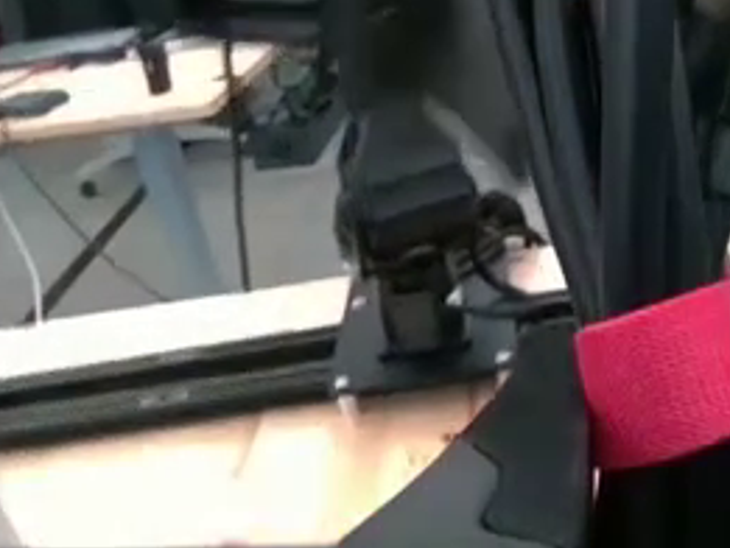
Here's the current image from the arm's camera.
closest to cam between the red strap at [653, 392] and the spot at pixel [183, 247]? The red strap at [653, 392]
